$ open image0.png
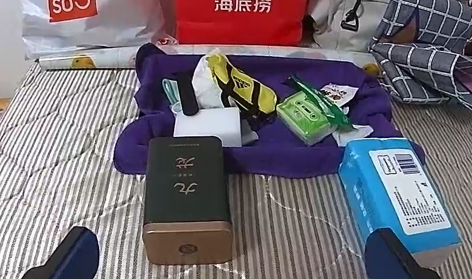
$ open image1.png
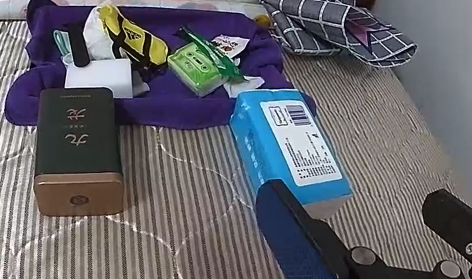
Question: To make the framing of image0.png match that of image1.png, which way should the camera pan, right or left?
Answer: right

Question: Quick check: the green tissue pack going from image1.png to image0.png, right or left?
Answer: right

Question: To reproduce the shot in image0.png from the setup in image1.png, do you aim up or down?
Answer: up

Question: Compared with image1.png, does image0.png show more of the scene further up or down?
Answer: up

